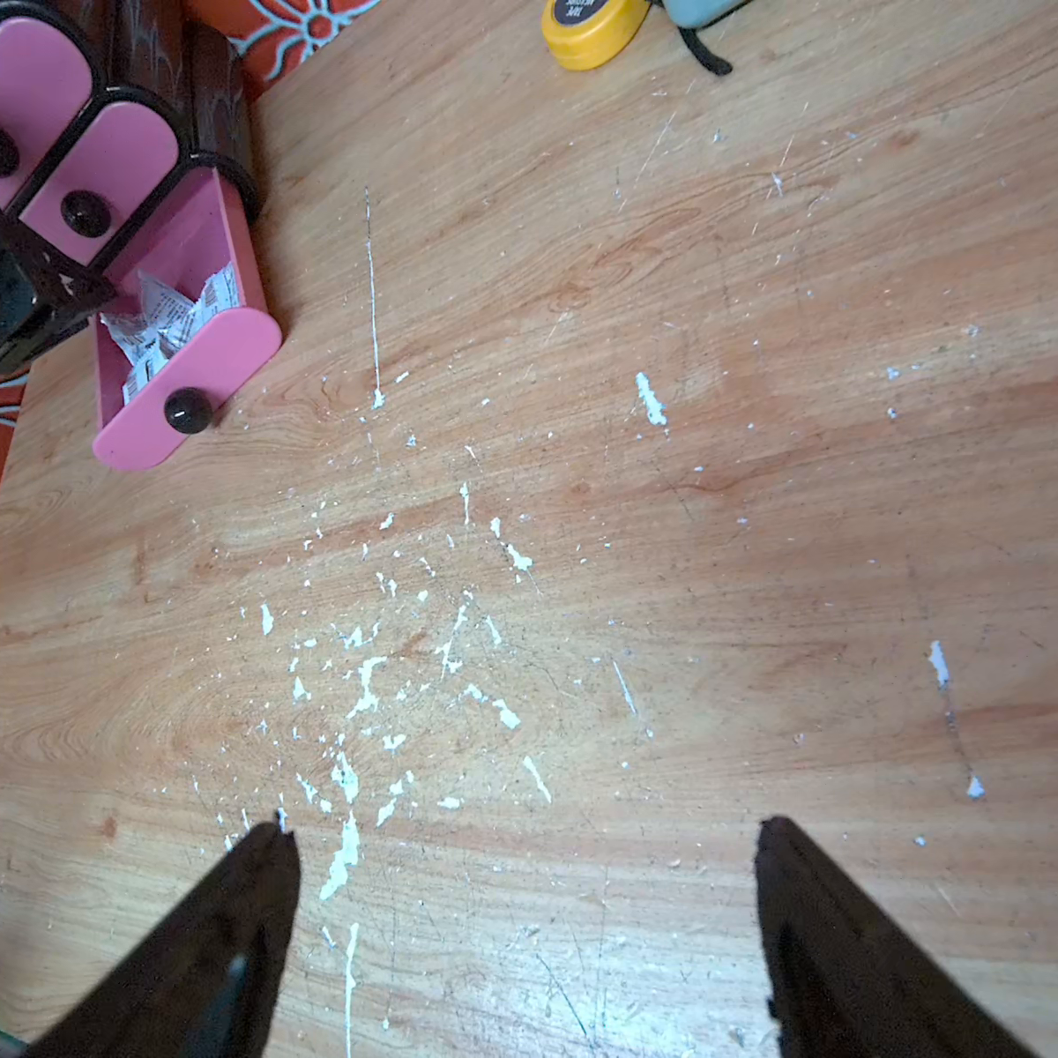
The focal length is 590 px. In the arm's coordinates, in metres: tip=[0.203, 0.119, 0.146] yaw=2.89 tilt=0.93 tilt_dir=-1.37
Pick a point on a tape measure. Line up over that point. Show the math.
Tape measure: pixel (582, 34)
Spot straight below the gripper: (722, 798)
Gap right in the image ≈ -0.033 m
Gap up in the image ≈ 0.356 m
Image right, in the arm's axes = (cos(yaw), sin(yaw)) = (cos(2.89), sin(2.89)) = (-0.969, 0.249)
Image up, in the arm's axes = (-sin(yaw), cos(yaw)) = (-0.249, -0.969)
Move = gap right * image right + gap up * image up = -0.033 * (-0.969, 0.249) + 0.356 * (-0.249, -0.969) = (-0.057, -0.353) m
Goal = tip + move = (0.203, 0.119) + (-0.057, -0.353) = (0.146, -0.234) m
Length of the move = sqrt((-0.057)^2 + (-0.353)^2) = 0.358 m
Lined up before moving (within 0.02 m)? 0.358 >= 0.02, so no
